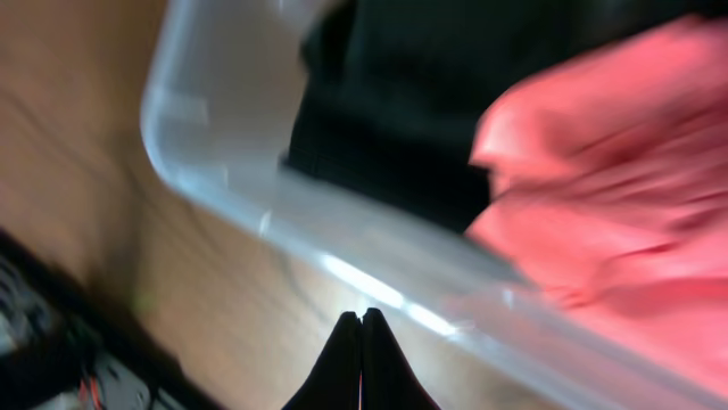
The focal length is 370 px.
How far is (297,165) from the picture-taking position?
198mm

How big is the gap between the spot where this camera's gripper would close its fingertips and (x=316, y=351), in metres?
0.218

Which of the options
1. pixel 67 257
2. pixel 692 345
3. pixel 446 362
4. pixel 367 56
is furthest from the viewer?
pixel 67 257

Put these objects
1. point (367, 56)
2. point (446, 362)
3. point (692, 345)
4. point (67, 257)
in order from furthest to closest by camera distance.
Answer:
point (67, 257) > point (446, 362) > point (367, 56) > point (692, 345)

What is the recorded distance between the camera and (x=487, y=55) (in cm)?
15.9

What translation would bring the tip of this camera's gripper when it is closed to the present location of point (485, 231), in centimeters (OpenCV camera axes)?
(5.5, -2.2, 6.6)

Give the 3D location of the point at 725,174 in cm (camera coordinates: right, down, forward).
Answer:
(12.2, -1.0, 12.3)

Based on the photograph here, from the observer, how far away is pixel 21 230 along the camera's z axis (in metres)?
0.411

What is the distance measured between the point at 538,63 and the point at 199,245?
11.53 inches

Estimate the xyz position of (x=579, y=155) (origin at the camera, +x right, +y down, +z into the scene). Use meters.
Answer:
(0.086, -0.019, 0.144)

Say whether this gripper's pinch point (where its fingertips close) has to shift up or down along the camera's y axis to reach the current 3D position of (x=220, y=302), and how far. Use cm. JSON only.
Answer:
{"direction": "down", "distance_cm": 5.2}

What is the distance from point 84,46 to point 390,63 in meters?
0.348

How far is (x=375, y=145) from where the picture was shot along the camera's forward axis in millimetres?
181

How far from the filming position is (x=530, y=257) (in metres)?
0.155

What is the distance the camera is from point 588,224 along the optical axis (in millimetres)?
142

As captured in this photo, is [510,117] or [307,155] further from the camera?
[307,155]

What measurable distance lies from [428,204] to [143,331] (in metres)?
0.329

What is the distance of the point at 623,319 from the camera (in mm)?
142

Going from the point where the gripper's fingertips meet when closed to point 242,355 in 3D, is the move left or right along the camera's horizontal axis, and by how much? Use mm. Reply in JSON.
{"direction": "left", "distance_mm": 102}

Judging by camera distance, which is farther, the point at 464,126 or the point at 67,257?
the point at 67,257

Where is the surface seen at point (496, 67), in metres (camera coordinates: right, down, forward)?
(0.058, -0.058, 0.157)

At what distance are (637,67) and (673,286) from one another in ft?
0.264

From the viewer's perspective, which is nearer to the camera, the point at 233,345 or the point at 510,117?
the point at 510,117

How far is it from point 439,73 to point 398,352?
5.23 inches

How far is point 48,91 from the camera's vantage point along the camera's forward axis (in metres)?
0.378

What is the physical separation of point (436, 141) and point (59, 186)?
41.1 cm

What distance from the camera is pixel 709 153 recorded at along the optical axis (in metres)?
0.127
